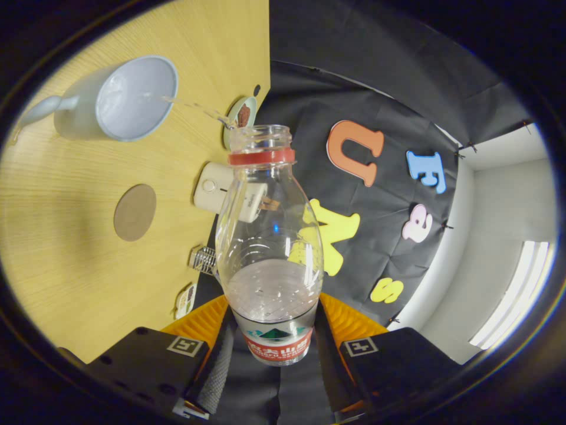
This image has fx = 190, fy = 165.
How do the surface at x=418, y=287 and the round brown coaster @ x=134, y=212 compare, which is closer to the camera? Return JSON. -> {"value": "round brown coaster @ x=134, y=212"}
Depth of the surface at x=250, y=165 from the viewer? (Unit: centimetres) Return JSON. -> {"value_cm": 8.5}
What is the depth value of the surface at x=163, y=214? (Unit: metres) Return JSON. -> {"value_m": 0.330}
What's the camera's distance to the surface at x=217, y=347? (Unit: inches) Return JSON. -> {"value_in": 2.7}
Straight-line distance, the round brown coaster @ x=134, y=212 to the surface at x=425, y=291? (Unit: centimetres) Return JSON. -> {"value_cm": 179.1}
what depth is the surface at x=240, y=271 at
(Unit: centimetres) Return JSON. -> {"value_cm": 9.0}
